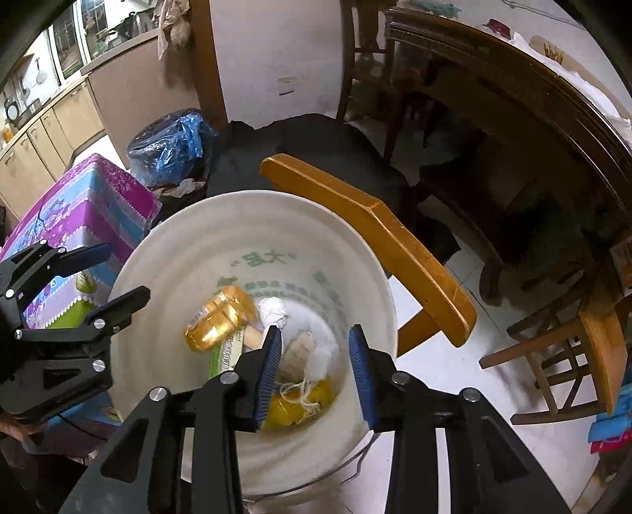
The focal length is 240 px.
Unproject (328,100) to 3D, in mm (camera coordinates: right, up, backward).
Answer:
(73, 973, -1156)

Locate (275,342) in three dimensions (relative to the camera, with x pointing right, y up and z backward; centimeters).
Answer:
(-1.9, -3.4, -11.0)

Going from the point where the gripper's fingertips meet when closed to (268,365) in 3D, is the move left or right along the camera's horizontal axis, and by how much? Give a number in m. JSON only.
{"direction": "left", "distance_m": 0.020}

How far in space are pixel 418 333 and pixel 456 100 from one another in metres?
0.531

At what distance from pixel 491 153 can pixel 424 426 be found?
93.6cm

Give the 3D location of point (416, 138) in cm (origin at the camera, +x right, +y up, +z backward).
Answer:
(63.0, 82.5, -127.2)

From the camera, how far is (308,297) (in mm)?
370

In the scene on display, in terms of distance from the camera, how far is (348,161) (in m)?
0.864

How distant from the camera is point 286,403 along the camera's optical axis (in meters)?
0.270

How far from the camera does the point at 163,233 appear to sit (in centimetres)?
20.6

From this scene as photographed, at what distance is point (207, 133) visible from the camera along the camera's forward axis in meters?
0.814

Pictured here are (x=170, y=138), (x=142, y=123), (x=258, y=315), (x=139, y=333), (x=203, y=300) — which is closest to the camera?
(x=139, y=333)

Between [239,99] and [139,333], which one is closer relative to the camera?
[139,333]

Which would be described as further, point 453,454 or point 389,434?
point 389,434

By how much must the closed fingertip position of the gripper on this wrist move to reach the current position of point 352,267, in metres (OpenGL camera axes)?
(0.034, 0.039, -0.100)

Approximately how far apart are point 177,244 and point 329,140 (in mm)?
911

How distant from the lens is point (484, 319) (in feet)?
2.449

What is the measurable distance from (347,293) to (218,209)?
16.2 cm

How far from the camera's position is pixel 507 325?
0.729 m

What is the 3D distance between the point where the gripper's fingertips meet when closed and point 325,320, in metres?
0.259

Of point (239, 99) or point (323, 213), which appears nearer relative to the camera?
point (323, 213)

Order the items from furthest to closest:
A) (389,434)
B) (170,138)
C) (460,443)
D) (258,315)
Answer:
(170,138), (389,434), (258,315), (460,443)

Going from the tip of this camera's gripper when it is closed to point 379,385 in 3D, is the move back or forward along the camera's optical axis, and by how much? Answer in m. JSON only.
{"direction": "back", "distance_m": 0.052}

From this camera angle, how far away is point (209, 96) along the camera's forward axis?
0.838 m

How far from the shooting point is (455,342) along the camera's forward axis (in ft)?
0.605

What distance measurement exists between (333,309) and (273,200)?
6.80 inches

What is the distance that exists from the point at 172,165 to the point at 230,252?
0.765 metres
